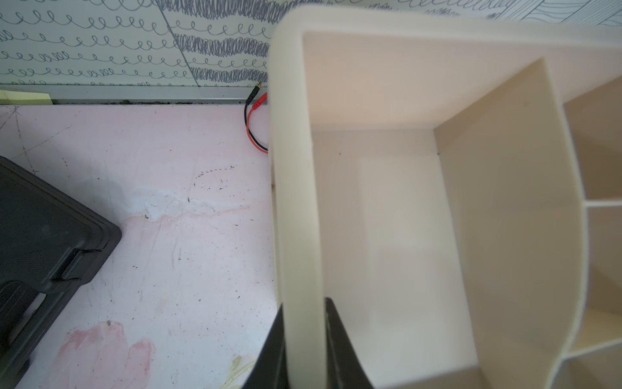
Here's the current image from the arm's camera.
Give the lateral move that would center the gripper on the black case at <59, 241>. Measure in mm. Just the number. Positive means right.
Answer: -256
Depth reading at the black case at <59, 241> (mm)? Just the number.
Answer: 225
